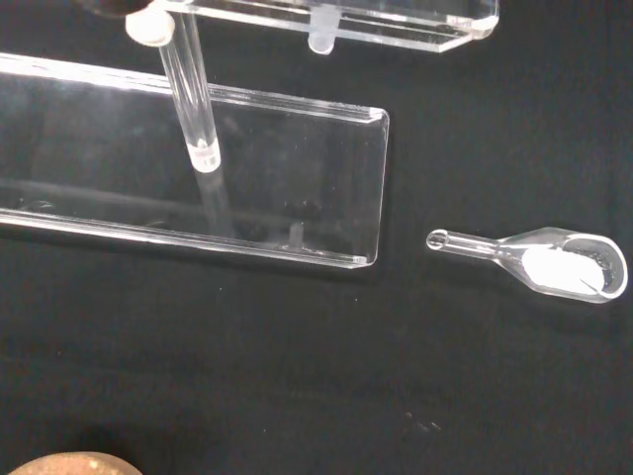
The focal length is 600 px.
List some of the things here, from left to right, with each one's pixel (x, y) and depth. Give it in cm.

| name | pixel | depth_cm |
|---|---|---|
| clear test tube | [176, 37] | 21.9 |
| clear acrylic rack | [176, 159] | 33.8 |
| white powder | [560, 269] | 32.9 |
| clear glass scoop | [587, 267] | 33.0 |

